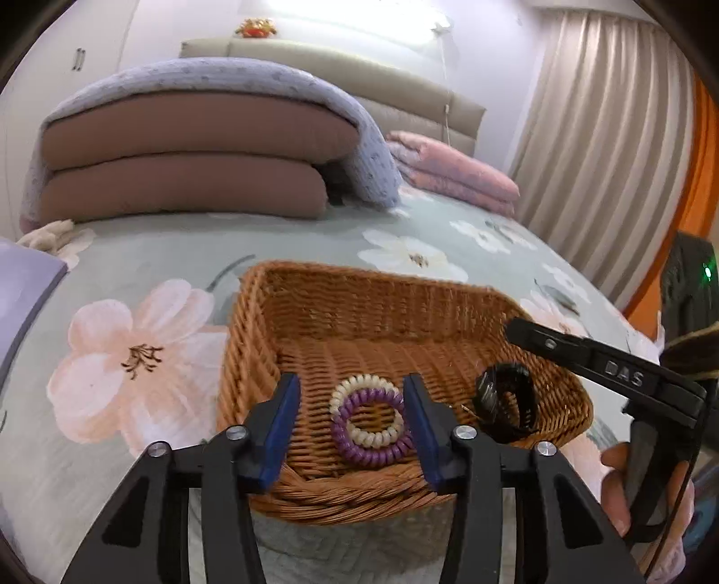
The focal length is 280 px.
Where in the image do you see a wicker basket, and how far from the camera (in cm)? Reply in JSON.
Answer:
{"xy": [359, 278], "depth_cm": 24.4}

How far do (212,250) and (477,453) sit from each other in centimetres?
36.5

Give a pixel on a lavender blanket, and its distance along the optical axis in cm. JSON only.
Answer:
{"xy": [179, 148], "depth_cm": 33.5}

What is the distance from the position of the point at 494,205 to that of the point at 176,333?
1378mm

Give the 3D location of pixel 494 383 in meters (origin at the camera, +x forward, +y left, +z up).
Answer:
(0.196, -0.112, -0.061)

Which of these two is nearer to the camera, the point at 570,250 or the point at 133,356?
the point at 133,356

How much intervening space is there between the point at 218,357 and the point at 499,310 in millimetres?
295

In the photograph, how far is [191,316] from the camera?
234 millimetres

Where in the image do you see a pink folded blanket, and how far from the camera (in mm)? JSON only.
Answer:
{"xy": [449, 170], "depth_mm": 1025}

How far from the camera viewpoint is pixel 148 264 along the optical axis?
10.78 inches

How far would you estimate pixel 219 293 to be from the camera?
0.883 ft

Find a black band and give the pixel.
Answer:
[508, 404]

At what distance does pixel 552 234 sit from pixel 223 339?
1.965 meters

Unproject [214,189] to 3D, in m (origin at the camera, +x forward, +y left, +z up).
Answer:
(0.390, 0.232, 0.195)

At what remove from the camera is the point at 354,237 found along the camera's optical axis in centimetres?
46.7

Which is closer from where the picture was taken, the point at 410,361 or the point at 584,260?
the point at 410,361

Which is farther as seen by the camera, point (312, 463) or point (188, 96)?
point (188, 96)

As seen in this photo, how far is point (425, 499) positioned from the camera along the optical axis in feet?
0.332

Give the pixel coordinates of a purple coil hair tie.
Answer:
(386,453)

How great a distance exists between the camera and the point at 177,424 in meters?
0.152

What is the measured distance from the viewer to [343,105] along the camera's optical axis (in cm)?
39.7

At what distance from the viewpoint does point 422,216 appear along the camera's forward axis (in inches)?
27.58

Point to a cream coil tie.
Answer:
(359, 384)
